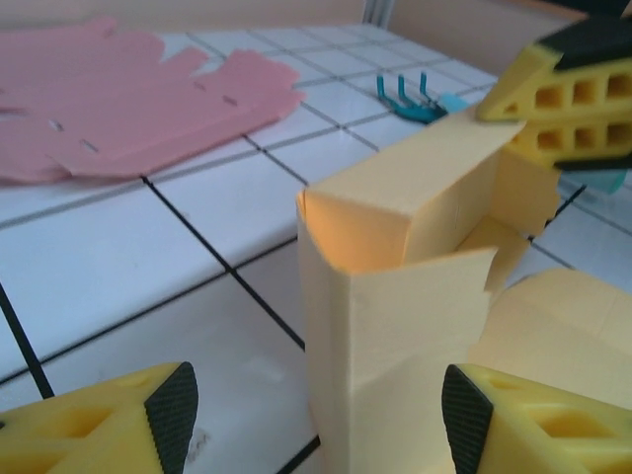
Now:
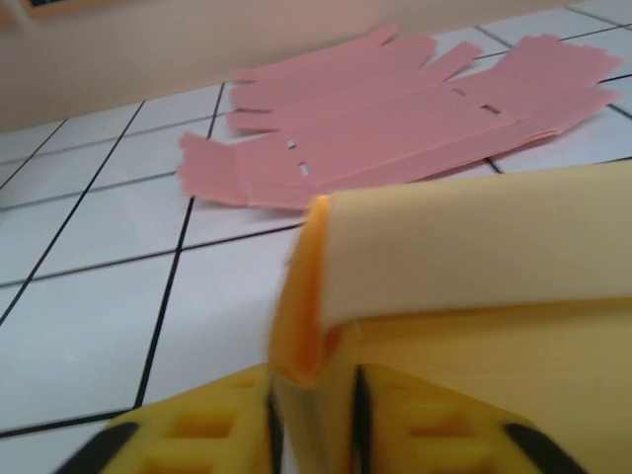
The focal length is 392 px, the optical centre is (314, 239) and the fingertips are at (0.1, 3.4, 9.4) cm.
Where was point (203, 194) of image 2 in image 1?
out of view
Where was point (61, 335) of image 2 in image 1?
out of view
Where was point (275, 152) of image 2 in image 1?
[45, 132]
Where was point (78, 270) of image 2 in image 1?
out of view
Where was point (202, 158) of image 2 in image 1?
out of view
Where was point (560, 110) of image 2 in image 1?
[276, 102]
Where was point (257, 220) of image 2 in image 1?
[63, 194]
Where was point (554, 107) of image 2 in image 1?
[271, 100]
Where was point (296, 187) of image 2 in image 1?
[99, 160]
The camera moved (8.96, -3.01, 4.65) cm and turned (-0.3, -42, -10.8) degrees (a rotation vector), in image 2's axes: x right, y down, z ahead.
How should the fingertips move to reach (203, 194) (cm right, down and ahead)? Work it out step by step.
Match in image 1: out of view, so can't triangulate
Depth by eye ≈ 24.3 cm
Right of the camera = (x - centre x) × depth / focal length = (203 - 314) × 24.3 / 392 = -6.9 cm
Down from the camera = (y - centre y) × depth / focal length = (194 - 239) × 24.3 / 392 = -2.8 cm
From the fingertips = (right, down, depth) - fingertips = (-6.9, -2.8, 24.3) - (0.1, 3.4, 9.4) = (-7.0, -6.2, 14.9) cm
Between the fingers? no
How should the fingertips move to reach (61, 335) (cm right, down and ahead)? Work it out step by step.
Match in image 1: out of view, so can't triangulate
Depth by eye ≈ 20.2 cm
Right of the camera ≈ -13.2 cm
Down from the camera ≈ 5.0 cm
From the fingertips = (right, down, depth) - fingertips = (-13.2, 5.0, 20.2) - (0.1, 3.4, 9.4) = (-13.3, 1.6, 10.8) cm
Between the fingers? no
